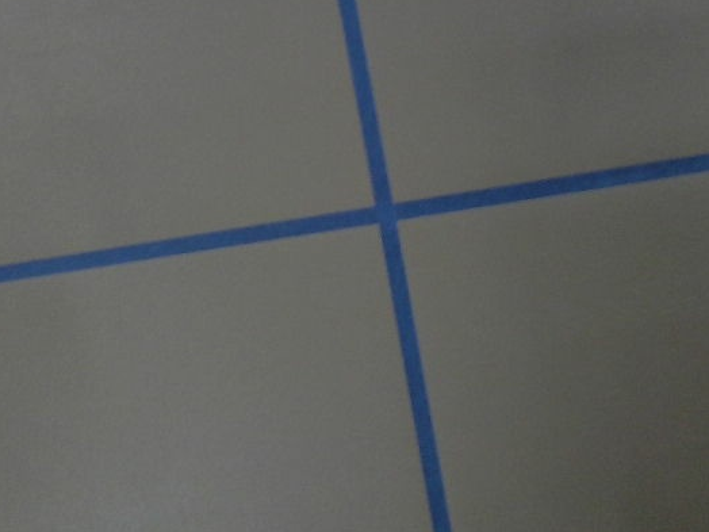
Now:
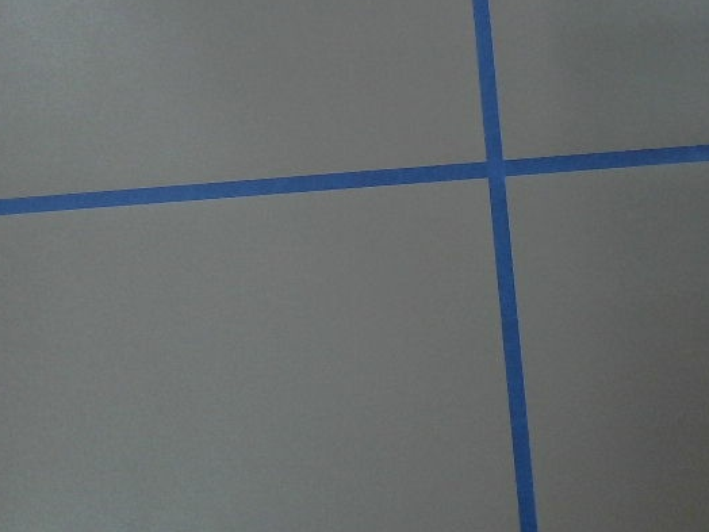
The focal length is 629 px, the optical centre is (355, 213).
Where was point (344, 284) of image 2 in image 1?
[234, 351]
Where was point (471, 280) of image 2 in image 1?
[369, 336]
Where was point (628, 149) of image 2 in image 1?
[528, 181]
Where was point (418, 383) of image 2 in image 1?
[321, 450]
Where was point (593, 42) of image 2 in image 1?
[482, 65]
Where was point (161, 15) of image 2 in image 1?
[13, 74]
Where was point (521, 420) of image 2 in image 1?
[432, 481]
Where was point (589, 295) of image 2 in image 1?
[496, 343]
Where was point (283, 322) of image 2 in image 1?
[173, 396]
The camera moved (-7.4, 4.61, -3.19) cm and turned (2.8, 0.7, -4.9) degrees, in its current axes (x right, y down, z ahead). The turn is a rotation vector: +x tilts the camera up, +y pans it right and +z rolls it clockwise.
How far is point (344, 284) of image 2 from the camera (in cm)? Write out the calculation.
In image 1: (234, 351)
Lens distortion: small
Corrected for the turn = (234, 351) rotated by (-2.8, -0.7, 4.9) degrees = (212, 373)
Parallax in x = 212 - 344 = -132 px
Pixels from centre = 212 - 355 = -143 px
Depth = (focal length * move right - pixels from centre * move ahead) / parallax = (629 * (-7.4) - (-143) * (-3.19)) / (-132) = (-4654.6 - 456.17) / (-132) = -5110.77 / (-132) = 38.7 cm
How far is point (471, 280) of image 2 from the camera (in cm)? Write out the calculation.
In image 1: (369, 336)
Lens distortion: small
Corrected for the turn = (369, 336) rotated by (-2.8, -0.7, 4.9) degrees = (349, 369)
Parallax in x = 349 - 471 = -122 px
Pixels from centre = 349 - 355 = -6 px
Depth = (focal length * move right - pixels from centre * move ahead) / parallax = (629 * (-7.4) - (-6) * (-3.19)) / (-122) = (-4654.6 - 19.14) / (-122) = -4673.74 / (-122) = 38.3 cm
